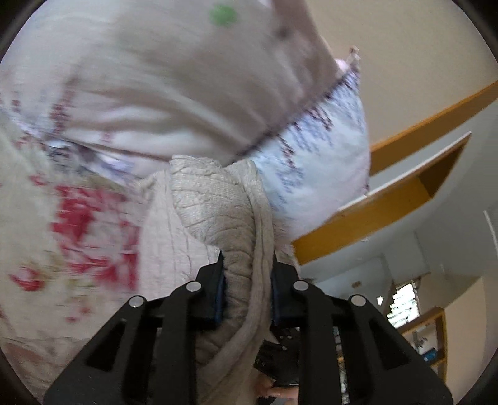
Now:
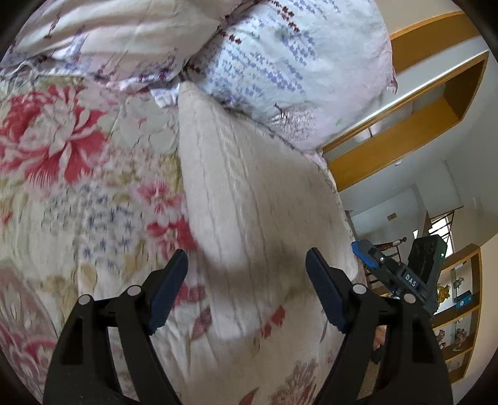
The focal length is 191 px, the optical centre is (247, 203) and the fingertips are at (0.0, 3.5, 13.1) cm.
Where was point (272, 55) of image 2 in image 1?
[268, 187]
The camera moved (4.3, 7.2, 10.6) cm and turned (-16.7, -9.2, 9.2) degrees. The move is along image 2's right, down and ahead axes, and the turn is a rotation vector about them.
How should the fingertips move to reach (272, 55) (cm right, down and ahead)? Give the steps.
Same point in image 1: (268, 187)
Lens distortion: too large to triangulate
Depth by eye ~ 21.2 cm
Right of the camera ~ 3.6 cm
Down from the camera ~ -21.1 cm
Offset = (right, down, depth) - fingertips = (3.6, -21.1, 21.2) - (0.0, 3.5, 13.1) = (3.6, -24.6, 8.1) cm
Between the fingers? no
